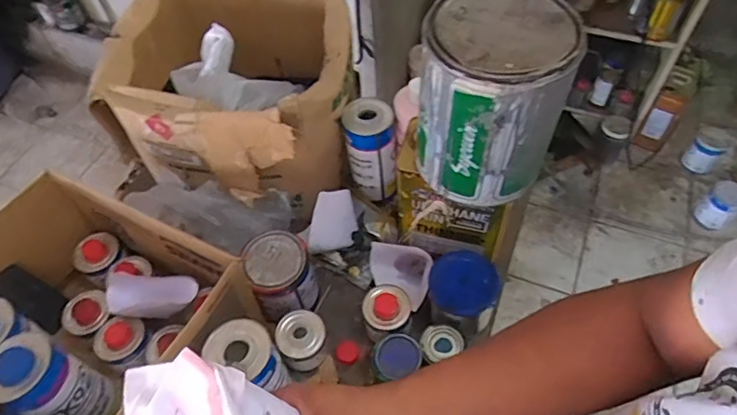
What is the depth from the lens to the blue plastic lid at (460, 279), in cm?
76.5
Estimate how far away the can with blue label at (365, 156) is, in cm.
89.4
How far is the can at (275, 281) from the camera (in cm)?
82.6
